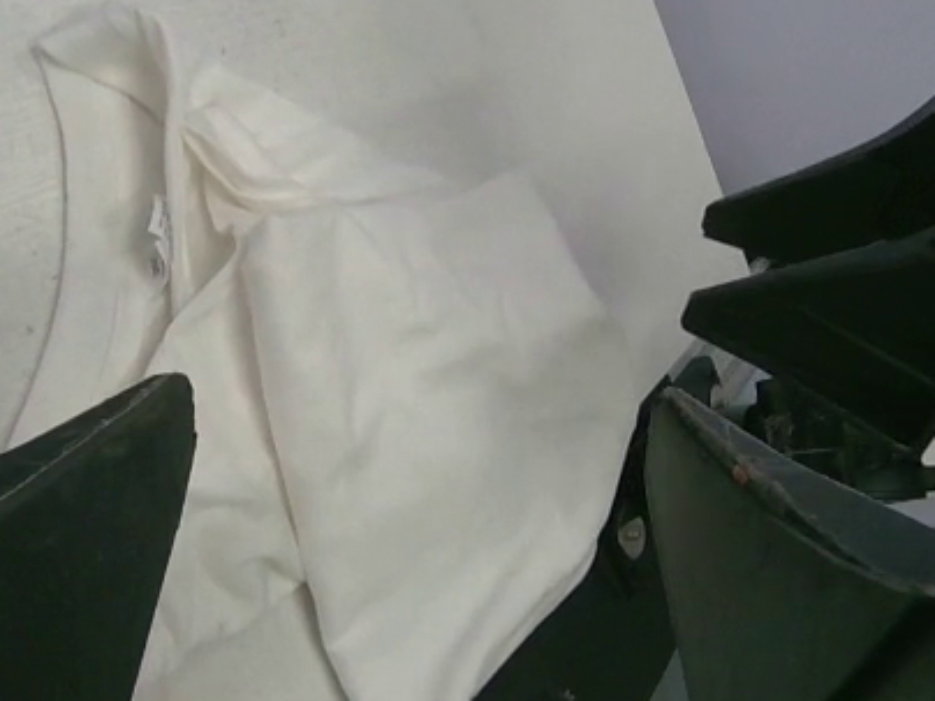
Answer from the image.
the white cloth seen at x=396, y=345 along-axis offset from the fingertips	14 centimetres.
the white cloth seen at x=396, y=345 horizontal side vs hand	Left.
